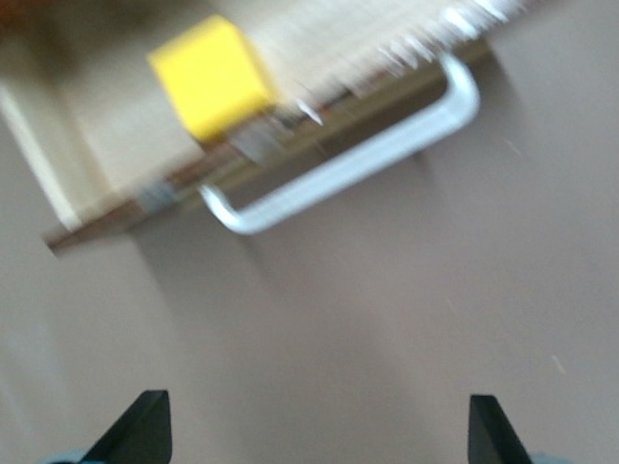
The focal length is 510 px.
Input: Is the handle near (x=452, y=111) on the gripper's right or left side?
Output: I'm going with right.
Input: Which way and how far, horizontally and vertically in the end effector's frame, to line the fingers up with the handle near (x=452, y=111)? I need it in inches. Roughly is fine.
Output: The in-plane displacement from the gripper axis to the handle near (x=452, y=111) amounts to 3 inches to the right and 4 inches up.
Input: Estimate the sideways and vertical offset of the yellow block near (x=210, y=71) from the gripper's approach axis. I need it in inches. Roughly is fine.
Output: Move the gripper 3 inches to the left and 5 inches up.
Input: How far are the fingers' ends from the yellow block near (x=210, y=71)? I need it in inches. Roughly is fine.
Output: Around 7 inches to the yellow block near (x=210, y=71).
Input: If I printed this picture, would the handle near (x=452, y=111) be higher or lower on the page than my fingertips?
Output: The handle near (x=452, y=111) is higher in the picture.
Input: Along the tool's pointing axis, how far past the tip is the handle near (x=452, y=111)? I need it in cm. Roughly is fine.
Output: Around 14 centimetres to go.
